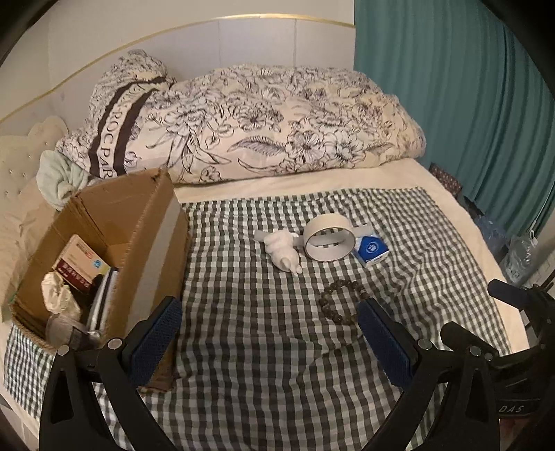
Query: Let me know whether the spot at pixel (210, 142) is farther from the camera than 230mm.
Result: yep
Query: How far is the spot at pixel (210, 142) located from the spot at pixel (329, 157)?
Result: approximately 293mm
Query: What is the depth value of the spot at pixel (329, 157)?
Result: approximately 502mm
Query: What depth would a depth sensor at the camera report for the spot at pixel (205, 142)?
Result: approximately 441mm
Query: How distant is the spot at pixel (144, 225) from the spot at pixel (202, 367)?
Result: approximately 185mm
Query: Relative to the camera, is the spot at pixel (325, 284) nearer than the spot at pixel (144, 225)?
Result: nope
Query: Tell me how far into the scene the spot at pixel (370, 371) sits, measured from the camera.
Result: approximately 215mm
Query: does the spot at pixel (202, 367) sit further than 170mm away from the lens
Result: yep
